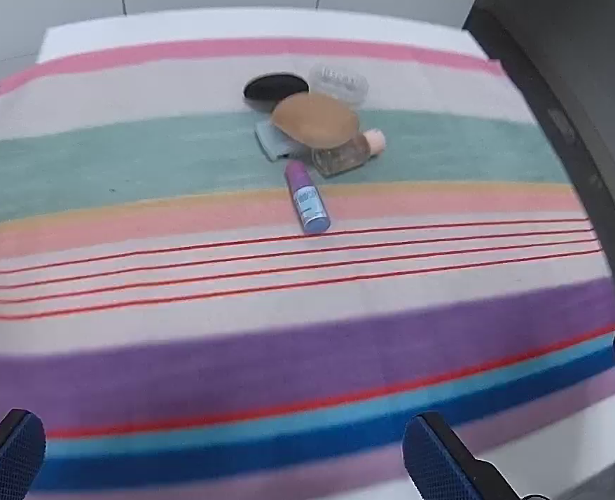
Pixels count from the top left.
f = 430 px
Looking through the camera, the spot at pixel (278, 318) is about 280 millimeters away.
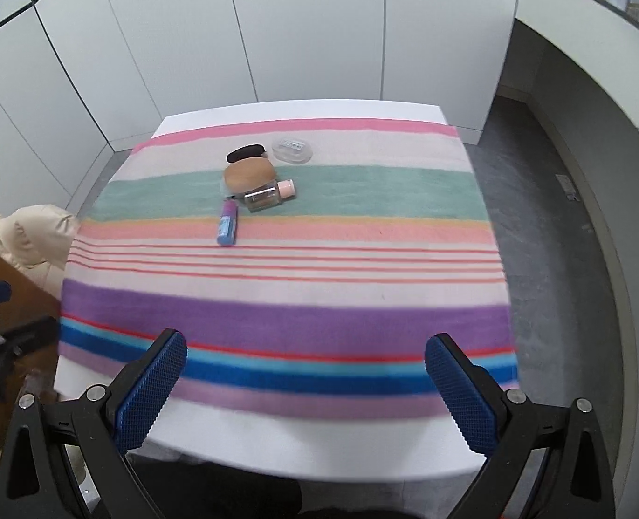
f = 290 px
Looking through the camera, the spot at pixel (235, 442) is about 223 millimeters away.
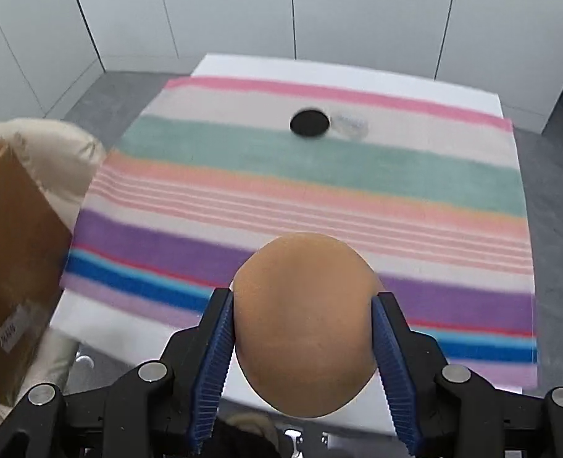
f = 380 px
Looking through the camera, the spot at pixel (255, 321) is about 117 millimeters away.
